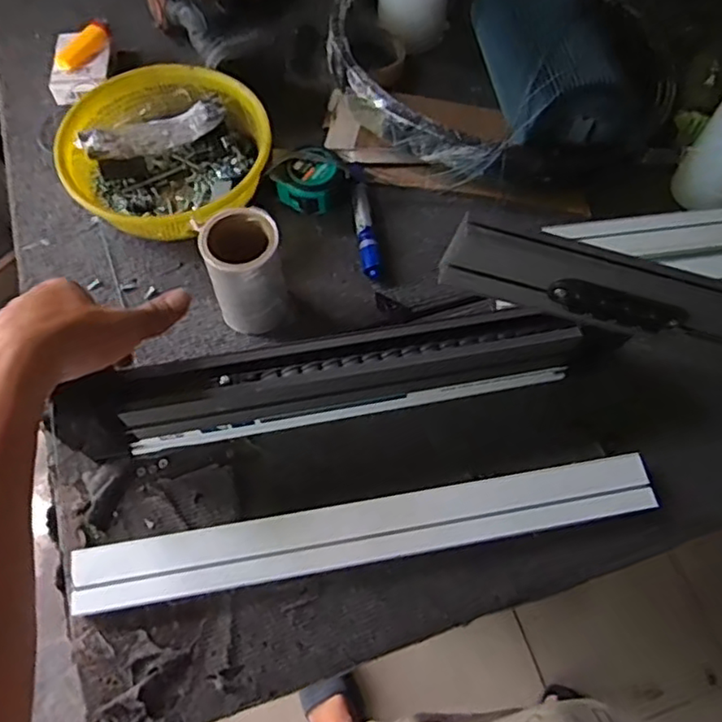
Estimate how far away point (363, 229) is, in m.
0.603
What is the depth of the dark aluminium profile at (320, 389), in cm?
49.6
